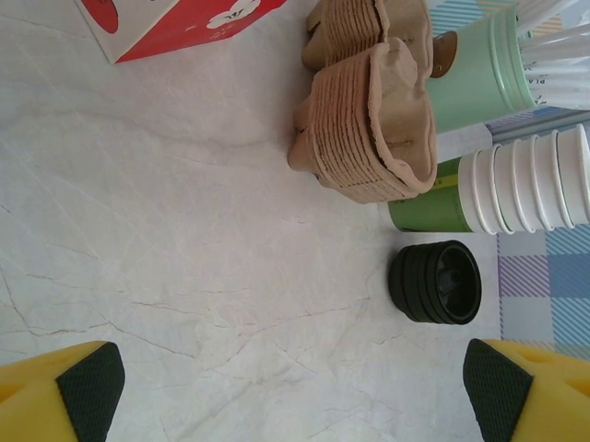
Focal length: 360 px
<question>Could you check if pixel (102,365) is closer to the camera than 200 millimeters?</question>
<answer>Yes.</answer>
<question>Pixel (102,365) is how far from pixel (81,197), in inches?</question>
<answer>Around 5.4 inches.</answer>
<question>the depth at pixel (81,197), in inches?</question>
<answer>Around 7.6 inches.</answer>
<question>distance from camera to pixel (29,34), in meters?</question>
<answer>Around 0.185 meters.</answer>
